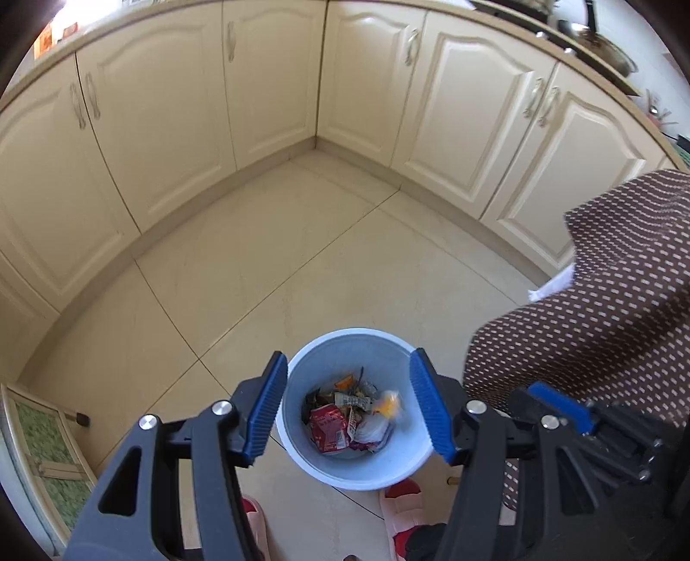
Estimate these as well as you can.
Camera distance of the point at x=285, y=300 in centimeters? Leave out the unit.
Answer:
71.5
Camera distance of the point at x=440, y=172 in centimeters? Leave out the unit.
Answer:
85.7
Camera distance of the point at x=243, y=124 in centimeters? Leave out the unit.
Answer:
75.6
